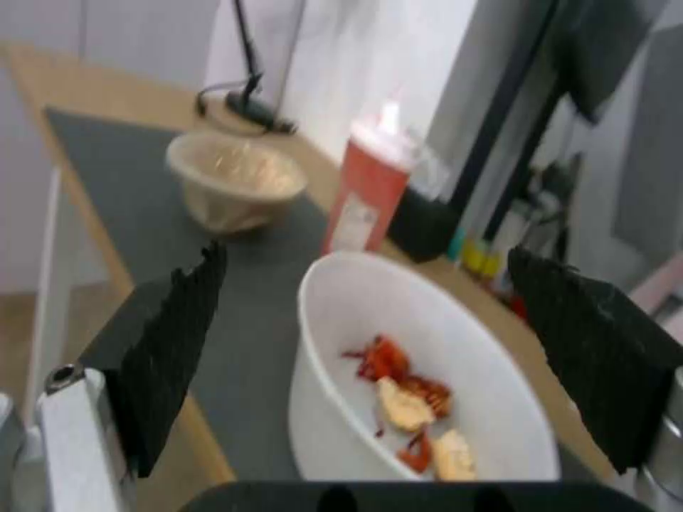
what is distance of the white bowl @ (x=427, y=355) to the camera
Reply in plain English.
0.409 m.
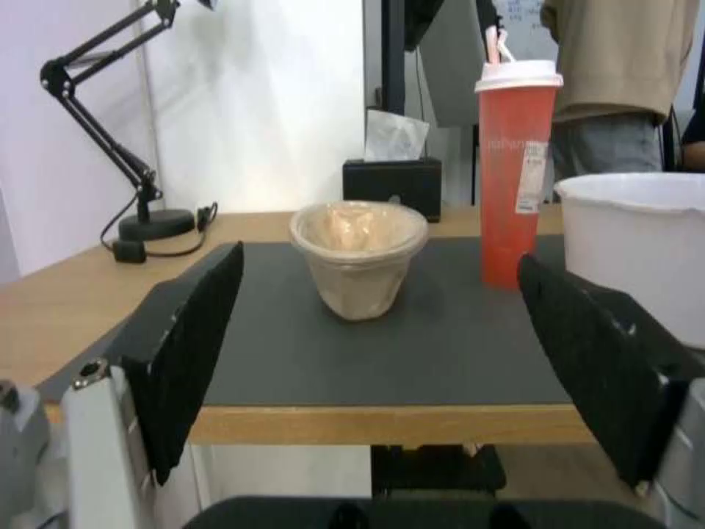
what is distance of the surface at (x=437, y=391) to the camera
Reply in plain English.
0.282 m.
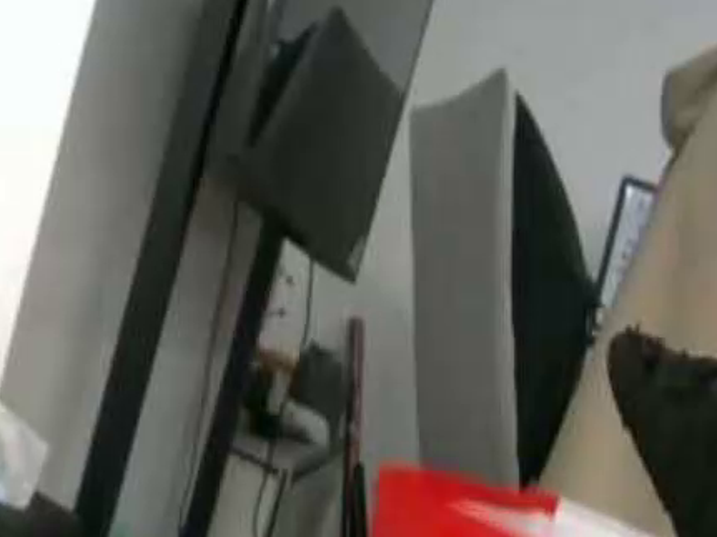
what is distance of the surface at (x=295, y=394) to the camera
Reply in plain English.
2.456 m.
